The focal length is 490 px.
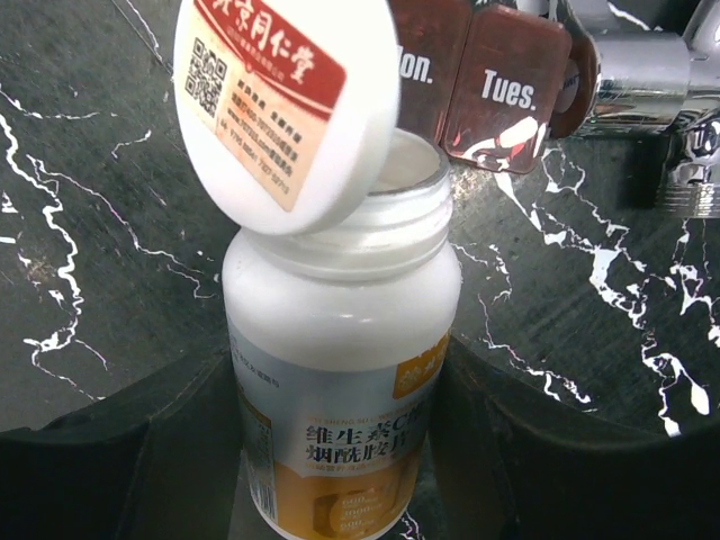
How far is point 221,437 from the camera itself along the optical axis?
110mm

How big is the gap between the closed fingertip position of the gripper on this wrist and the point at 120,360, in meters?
0.07

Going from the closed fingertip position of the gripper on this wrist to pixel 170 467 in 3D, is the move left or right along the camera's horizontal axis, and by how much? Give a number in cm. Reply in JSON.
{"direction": "left", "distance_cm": 2.3}

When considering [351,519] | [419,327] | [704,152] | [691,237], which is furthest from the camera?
[691,237]

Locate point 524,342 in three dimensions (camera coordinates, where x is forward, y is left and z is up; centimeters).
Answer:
(17.3, -5.8, -2.6)

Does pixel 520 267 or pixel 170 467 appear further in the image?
pixel 520 267

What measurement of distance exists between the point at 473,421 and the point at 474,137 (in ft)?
0.25

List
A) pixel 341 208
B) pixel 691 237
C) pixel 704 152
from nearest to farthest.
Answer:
pixel 341 208
pixel 704 152
pixel 691 237

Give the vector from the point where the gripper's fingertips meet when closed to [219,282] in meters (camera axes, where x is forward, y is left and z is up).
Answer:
(0.003, 0.037, 0.015)

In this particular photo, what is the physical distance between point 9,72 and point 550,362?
193 mm

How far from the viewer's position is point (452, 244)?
0.16 m

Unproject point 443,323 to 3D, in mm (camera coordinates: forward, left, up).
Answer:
(93, -16, -10)

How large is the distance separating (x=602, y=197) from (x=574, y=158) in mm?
17

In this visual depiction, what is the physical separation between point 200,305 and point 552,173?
0.12 m

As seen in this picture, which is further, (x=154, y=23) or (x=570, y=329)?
(x=570, y=329)

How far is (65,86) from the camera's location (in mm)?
133

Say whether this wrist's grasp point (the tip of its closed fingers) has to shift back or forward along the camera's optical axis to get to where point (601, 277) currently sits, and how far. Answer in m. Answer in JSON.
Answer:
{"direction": "forward", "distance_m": 0.023}

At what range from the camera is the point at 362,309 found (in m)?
0.08

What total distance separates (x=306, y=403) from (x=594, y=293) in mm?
124

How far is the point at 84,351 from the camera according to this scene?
0.15 meters

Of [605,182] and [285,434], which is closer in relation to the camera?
[285,434]

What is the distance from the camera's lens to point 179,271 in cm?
14.9

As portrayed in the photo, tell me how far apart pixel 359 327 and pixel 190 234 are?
8.5cm

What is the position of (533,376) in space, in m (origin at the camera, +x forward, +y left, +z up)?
(0.177, -0.063, -0.038)

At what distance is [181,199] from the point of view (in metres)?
0.14

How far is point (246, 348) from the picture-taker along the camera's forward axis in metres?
0.09

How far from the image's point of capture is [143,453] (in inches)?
2.65
